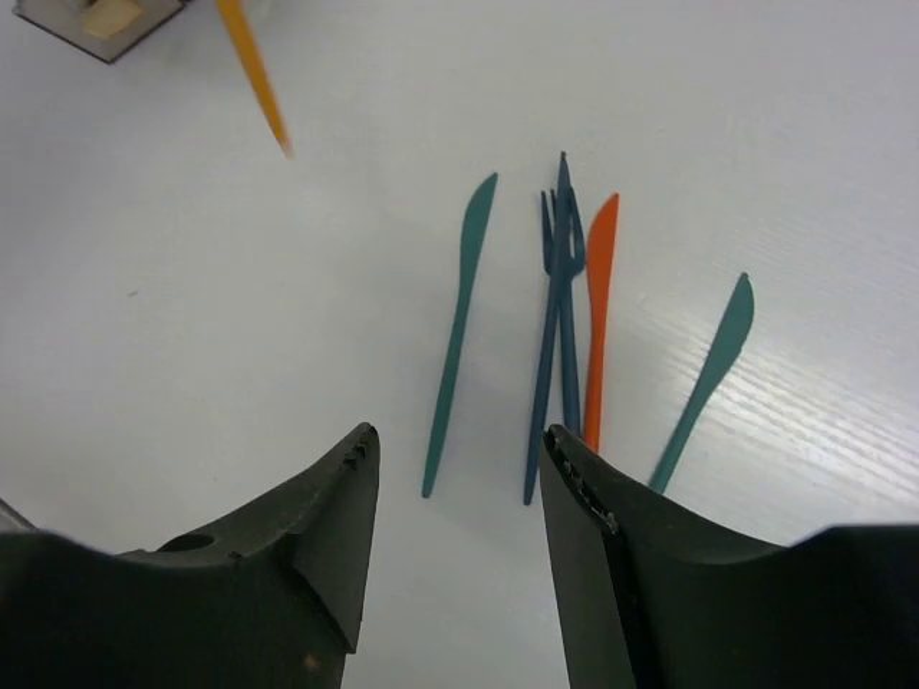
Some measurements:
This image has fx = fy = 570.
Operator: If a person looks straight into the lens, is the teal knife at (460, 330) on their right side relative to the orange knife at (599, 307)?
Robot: yes
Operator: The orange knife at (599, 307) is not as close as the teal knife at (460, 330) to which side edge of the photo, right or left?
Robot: left
